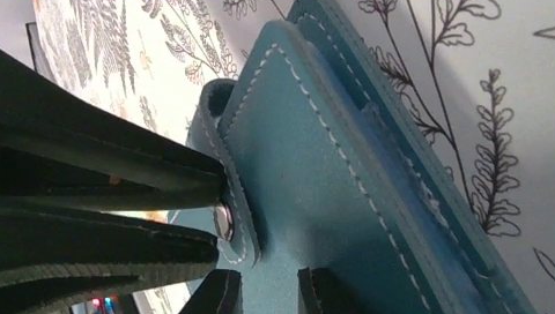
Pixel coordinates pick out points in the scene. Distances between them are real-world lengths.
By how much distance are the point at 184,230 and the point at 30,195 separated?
1.76 inches

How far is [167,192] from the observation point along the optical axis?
11.5 cm

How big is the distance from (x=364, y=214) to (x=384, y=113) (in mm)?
18

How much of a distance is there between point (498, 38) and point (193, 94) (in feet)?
0.39

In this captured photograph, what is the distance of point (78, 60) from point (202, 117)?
0.28m

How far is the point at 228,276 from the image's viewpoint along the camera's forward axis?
0.09 meters

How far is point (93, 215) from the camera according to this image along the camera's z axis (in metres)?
0.09

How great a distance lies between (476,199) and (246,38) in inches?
2.81

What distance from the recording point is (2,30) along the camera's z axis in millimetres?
586

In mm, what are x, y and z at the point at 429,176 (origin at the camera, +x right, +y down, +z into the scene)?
(24, 3, 78)

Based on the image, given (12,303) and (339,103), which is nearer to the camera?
(339,103)

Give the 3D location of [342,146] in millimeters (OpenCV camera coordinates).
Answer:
(10, -2, 77)

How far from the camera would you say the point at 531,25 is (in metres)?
0.06

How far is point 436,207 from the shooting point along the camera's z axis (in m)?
0.08

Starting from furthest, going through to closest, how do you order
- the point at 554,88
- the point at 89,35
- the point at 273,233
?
1. the point at 89,35
2. the point at 273,233
3. the point at 554,88

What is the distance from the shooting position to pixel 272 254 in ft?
0.35

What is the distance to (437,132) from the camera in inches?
3.11

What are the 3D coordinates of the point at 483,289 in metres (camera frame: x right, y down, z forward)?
(0.030, 0.019, 0.073)

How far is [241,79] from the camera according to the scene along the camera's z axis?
0.10m

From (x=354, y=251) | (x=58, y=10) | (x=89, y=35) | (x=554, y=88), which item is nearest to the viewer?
(x=554, y=88)

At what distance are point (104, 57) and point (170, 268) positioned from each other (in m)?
0.21

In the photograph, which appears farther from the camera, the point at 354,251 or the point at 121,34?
the point at 121,34

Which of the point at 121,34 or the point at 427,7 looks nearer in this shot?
the point at 427,7
